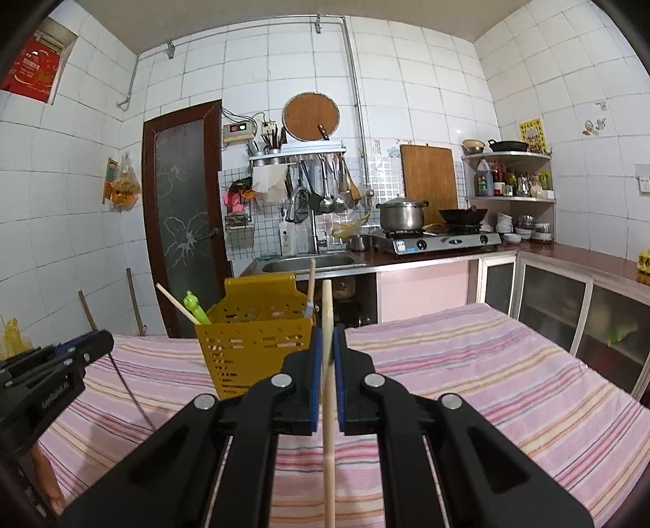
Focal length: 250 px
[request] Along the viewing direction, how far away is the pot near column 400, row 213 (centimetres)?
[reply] Depth: 122.4 cm.
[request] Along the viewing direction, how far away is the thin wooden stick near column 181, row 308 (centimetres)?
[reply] Depth: 27.1 cm.
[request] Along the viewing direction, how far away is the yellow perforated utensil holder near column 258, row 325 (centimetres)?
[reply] Depth: 28.1 cm.
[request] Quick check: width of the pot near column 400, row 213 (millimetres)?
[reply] My estimate is 235 mm.
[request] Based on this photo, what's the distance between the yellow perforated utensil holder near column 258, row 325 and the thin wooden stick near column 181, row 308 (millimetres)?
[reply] My estimate is 101 mm.
